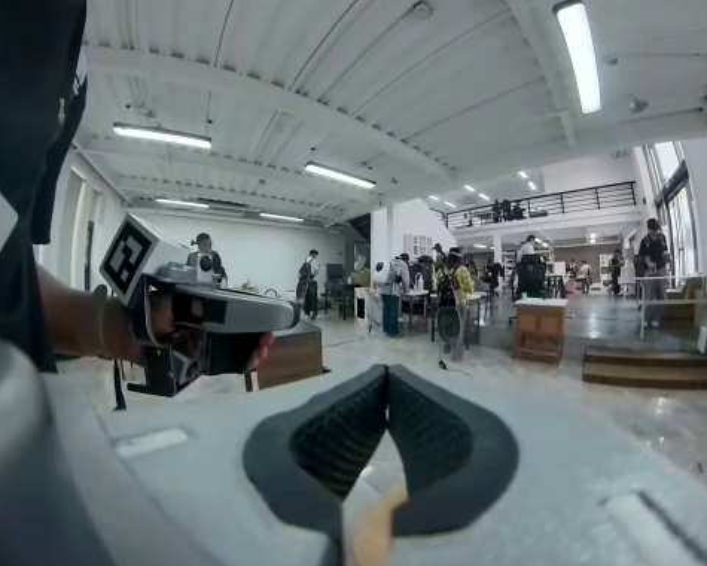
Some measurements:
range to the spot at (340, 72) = 1.50 m
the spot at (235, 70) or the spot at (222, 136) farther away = the spot at (222, 136)
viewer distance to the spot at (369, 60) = 1.34 m
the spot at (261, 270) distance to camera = 5.74 m
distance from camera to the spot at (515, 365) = 2.33 m
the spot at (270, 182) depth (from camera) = 4.19 m
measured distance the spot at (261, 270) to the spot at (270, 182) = 2.38 m
